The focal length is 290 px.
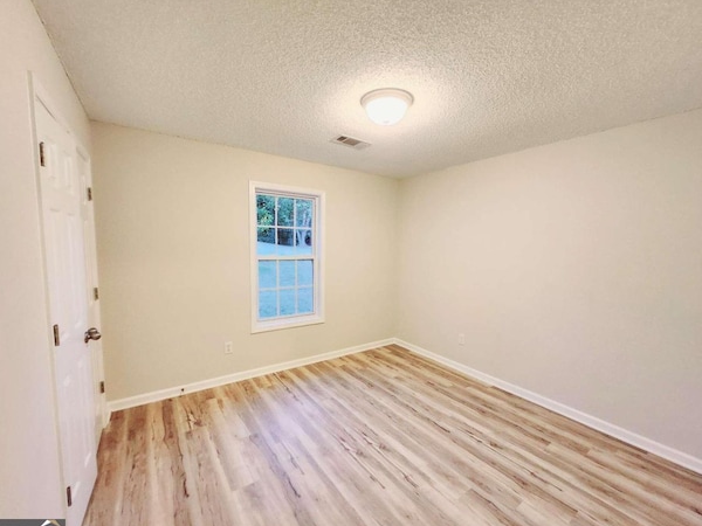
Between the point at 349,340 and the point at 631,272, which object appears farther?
the point at 349,340

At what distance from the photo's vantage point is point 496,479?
1811 millimetres

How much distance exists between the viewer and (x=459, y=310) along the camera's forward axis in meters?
3.47

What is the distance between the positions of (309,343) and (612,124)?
353cm

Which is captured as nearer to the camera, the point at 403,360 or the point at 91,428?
the point at 91,428

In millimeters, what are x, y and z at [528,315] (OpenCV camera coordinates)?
(1735, 513, 2820)

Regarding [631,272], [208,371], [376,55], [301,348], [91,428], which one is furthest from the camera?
[301,348]

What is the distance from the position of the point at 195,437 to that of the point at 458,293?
2.92 m

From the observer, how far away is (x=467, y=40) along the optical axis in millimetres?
1385

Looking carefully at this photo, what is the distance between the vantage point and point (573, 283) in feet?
8.22

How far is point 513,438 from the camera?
221cm

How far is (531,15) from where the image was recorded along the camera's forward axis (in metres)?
1.23

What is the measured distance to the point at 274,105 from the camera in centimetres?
208

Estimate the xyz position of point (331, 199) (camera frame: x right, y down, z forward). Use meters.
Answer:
(-0.23, -0.79, 3.67)

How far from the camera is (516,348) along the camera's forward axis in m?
2.91

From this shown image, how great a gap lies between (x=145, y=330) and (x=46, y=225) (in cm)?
170

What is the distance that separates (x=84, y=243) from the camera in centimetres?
202

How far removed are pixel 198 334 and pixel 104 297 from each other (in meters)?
0.81

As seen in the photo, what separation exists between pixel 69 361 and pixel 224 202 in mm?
1858

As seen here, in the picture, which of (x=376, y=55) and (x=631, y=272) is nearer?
(x=376, y=55)

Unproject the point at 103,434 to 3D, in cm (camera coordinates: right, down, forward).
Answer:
(-187, 130, 223)

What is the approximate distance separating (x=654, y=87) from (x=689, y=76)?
0.14m

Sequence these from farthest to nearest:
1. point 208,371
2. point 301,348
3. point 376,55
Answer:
1. point 301,348
2. point 208,371
3. point 376,55
